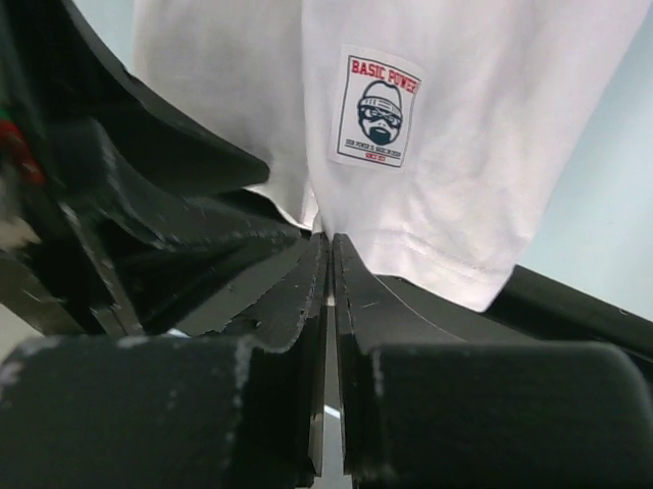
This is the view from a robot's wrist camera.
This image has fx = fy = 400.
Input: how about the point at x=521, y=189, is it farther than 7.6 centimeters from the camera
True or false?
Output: True
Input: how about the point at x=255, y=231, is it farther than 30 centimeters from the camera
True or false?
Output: False
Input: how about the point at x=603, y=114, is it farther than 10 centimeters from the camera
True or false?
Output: True
